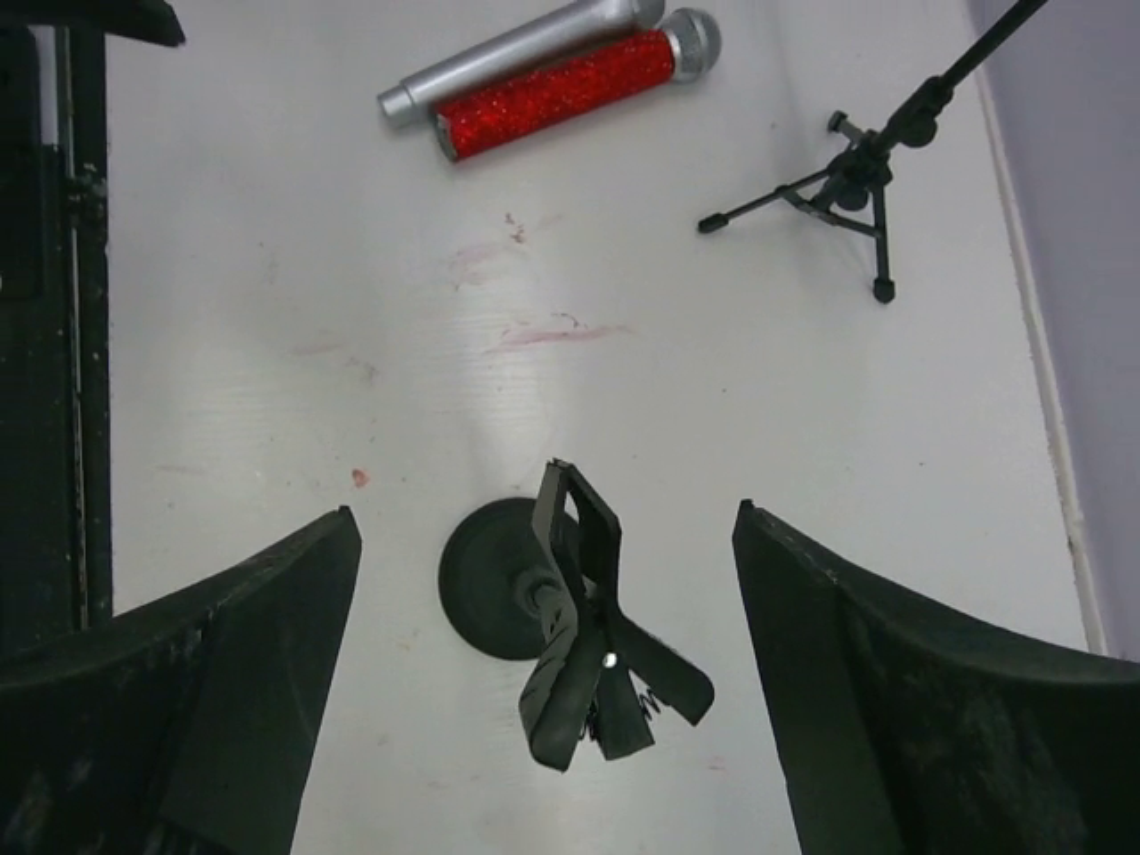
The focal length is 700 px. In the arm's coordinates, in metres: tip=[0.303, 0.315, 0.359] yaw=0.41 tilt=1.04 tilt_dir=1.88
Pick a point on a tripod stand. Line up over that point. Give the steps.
Tripod stand: pixel (857, 179)
Where the gripper would land: (482, 540)
Error right in the image ≈ 0.249 m
Error up in the image ≈ 0.241 m
Image right, in the arm's axes = (cos(yaw), sin(yaw)) = (cos(0.41), sin(0.41)) = (0.917, 0.399)
Image up, in the arm's axes = (-sin(yaw), cos(yaw)) = (-0.399, 0.917)
Move = error right × image right + error up × image up = 0.249 × (0.917, 0.399) + 0.241 × (-0.399, 0.917) = (0.132, 0.320) m
Goal = tip + move = (0.303, 0.315) + (0.132, 0.320) = (0.435, 0.635) m
Length of the move = √(0.132² + 0.320²) = 0.346 m
Lined up before the move (within 0.02 m)? 0.346 ≥ 0.02, so no
